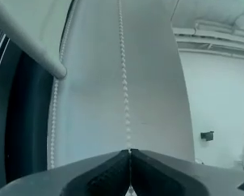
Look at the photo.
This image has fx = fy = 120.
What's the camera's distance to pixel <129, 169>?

10.2 centimeters

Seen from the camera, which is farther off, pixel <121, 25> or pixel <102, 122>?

pixel <121, 25>

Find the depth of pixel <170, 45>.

19.7 centimeters

